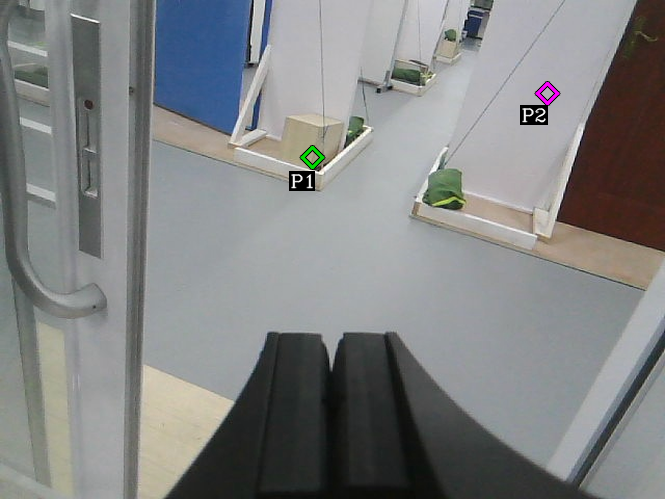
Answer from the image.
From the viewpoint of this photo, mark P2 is 2.7 meters away.
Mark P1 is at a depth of 2.7 meters.
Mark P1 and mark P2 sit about 1.3 meters from each other.
